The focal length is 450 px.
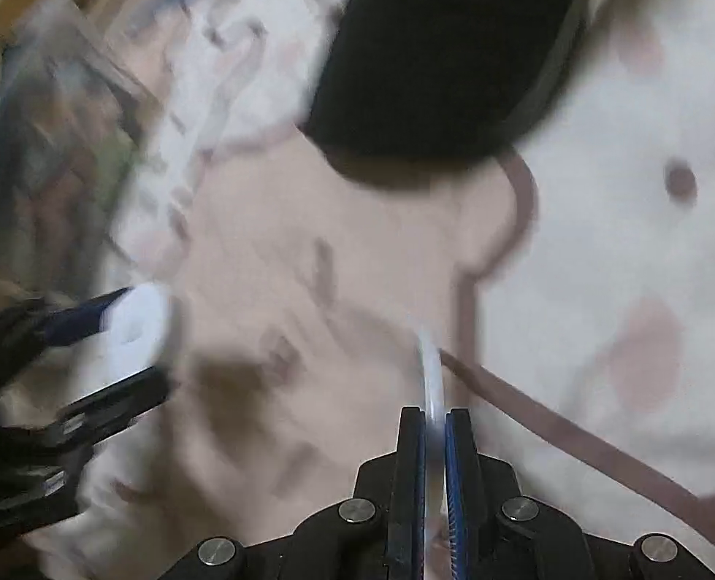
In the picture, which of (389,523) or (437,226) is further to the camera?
(437,226)

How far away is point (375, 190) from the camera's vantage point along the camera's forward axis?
0.780ft

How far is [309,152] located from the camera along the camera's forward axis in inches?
10.86

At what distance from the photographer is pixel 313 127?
0.788 ft

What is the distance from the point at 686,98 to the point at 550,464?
181 mm

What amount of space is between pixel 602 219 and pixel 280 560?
17.4cm

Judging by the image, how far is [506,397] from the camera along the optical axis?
169mm

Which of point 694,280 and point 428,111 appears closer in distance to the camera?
point 694,280

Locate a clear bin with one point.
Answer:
(44, 127)

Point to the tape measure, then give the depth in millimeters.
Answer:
[139,324], 203 millimeters

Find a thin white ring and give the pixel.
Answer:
(431, 371)

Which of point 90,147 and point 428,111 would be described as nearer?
point 428,111

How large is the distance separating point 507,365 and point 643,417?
59 millimetres

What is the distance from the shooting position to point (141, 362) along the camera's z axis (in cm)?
19.1

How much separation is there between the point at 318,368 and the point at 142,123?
388 mm

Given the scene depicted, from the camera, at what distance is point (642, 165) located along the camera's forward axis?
164 millimetres

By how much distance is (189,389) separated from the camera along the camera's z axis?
275 mm

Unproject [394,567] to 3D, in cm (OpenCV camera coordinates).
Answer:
(0.4, 4.6, 6.4)

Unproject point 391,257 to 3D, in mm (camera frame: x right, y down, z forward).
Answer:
(17, -16, 220)

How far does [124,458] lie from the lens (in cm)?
30.1
